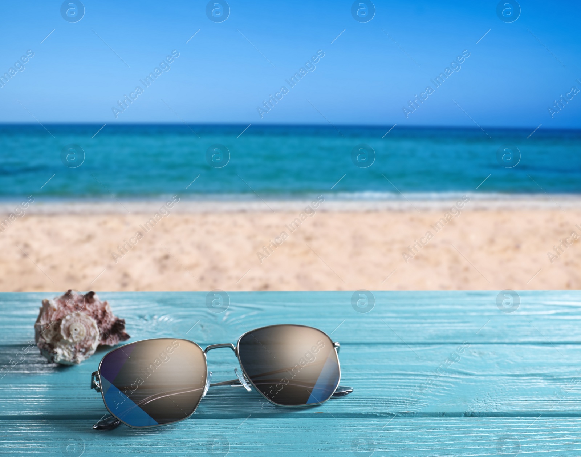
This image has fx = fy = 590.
**What's the physical length of the silver metal frame at (232, 383) (m)? Tell me briefly.**
End to end, the silver metal frame at (232, 383) spans about 0.13 metres.

**What's the physical length of the sunglasses at (188, 378) (m)? Tell me briefly.**
End to end, the sunglasses at (188, 378) spans about 0.14 metres.

**i wonder if the mirrored lens at (153, 381) is wider than 0.09 metres**
no

